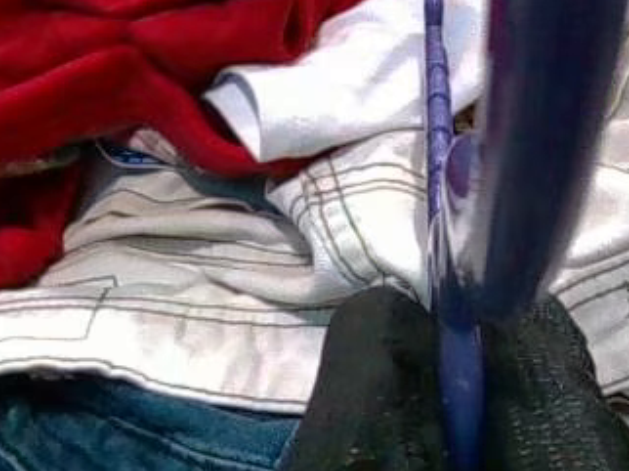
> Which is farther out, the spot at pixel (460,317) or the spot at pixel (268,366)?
The spot at pixel (268,366)
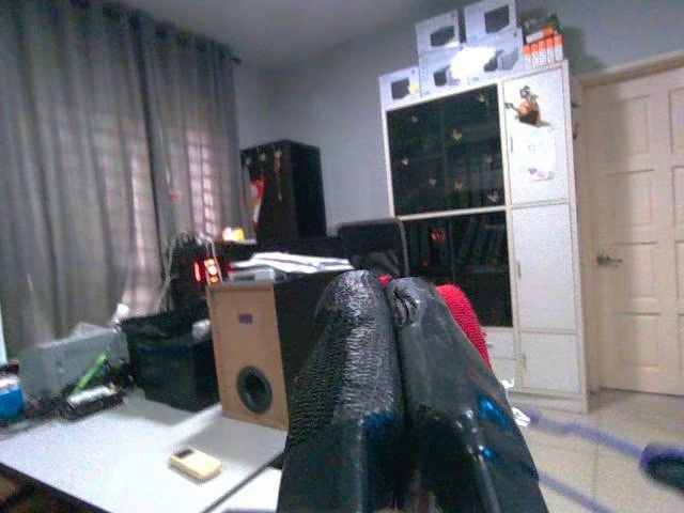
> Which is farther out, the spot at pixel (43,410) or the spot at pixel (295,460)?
The spot at pixel (43,410)
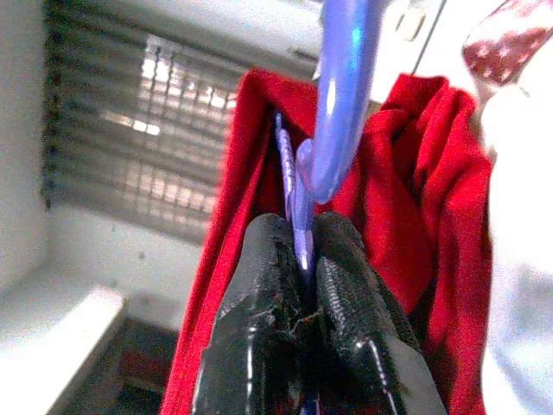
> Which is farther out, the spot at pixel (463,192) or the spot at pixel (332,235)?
The spot at pixel (463,192)
